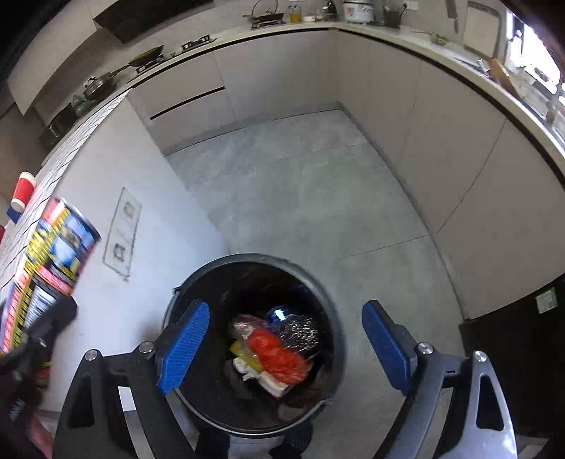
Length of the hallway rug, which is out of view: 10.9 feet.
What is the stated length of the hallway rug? The stated length of the hallway rug is 10.9 feet.
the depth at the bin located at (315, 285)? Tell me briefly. 25.1 centimetres from the camera.
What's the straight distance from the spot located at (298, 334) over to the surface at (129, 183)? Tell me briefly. That's roughly 47.3 centimetres.
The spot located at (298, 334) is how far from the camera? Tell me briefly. 32.9 centimetres.
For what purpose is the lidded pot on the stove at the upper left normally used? It is normally used for cooking food.
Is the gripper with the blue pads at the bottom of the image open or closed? It is open.
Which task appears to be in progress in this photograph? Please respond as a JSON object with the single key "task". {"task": "placing rubbish into a round black container on the kitchen floor"}
